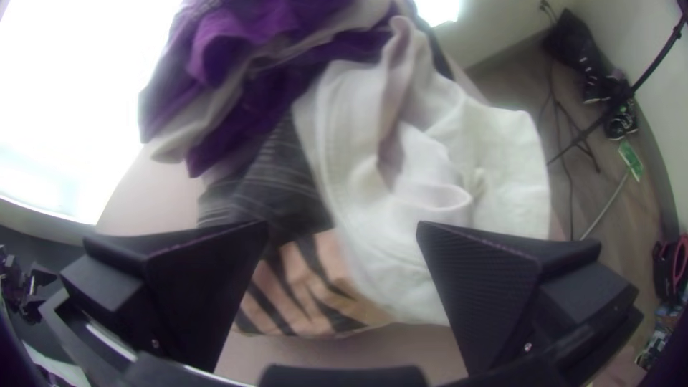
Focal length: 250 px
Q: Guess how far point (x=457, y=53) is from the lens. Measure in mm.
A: around 990 mm
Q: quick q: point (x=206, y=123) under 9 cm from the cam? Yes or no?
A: no
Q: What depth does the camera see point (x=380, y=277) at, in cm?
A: around 11 cm
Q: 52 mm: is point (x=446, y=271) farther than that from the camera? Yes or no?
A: yes
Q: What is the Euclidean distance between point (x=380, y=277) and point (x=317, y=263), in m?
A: around 0.03 m
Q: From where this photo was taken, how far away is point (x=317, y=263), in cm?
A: around 11 cm
